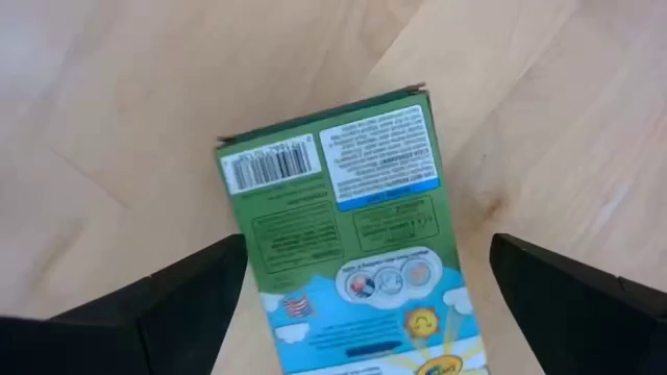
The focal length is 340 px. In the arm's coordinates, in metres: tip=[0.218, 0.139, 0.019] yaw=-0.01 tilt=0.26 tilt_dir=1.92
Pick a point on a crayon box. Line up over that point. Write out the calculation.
Crayon box: at (348, 234)
Going straight down, the gripper lands at: (367, 245)
Offset right in the picture ≈ -0.006 m
Offset up in the picture ≈ 0.004 m
Picture right, in the arm's axes = (cos(yaw), sin(yaw)) = (cos(-0.01), sin(-0.01)) = (1.000, -0.010)
Picture up, in the arm's axes = (-sin(yaw), cos(yaw)) = (0.010, 1.000)
Move = offset right * picture right + offset up * picture up = -0.006 * (1.000, -0.010) + 0.004 * (0.010, 1.000) = (-0.006, 0.004) m
Goal = tip + move = (0.218, 0.139) + (-0.006, 0.004) = (0.212, 0.143) m
Distance to move = sqrt((-0.006)^2 + 0.004^2) = 0.007 m
Lined up already (within 0.02 m)? 0.007 < 0.02, so yes
